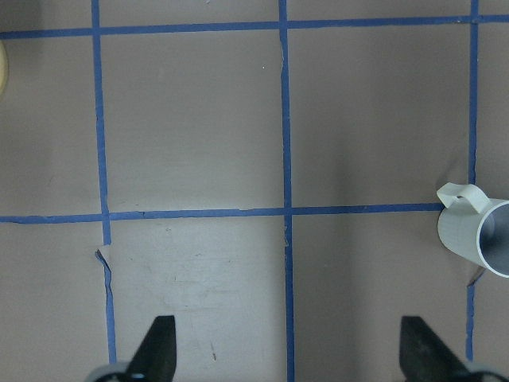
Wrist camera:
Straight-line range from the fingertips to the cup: 0.318m.
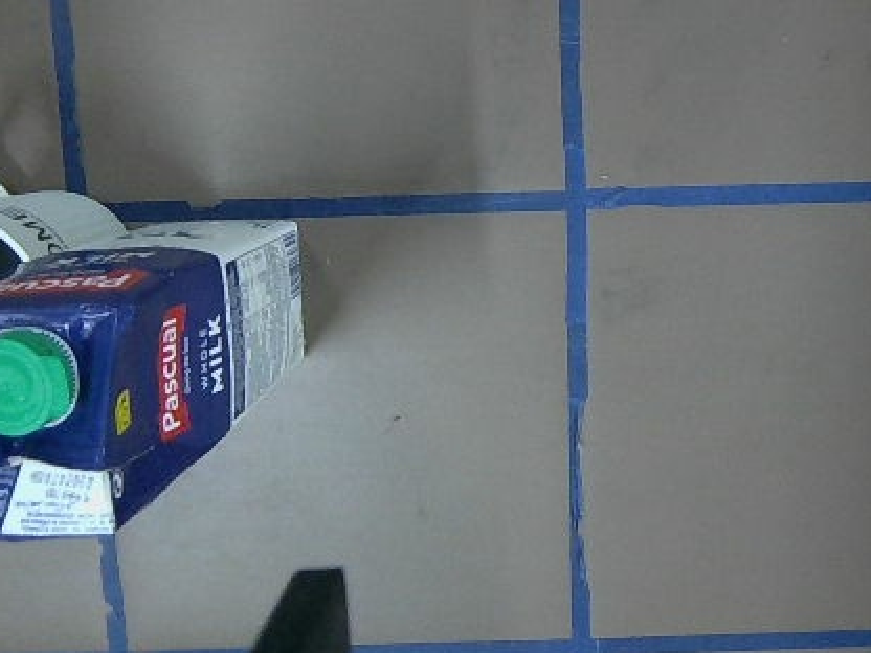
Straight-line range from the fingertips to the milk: 0.202m.
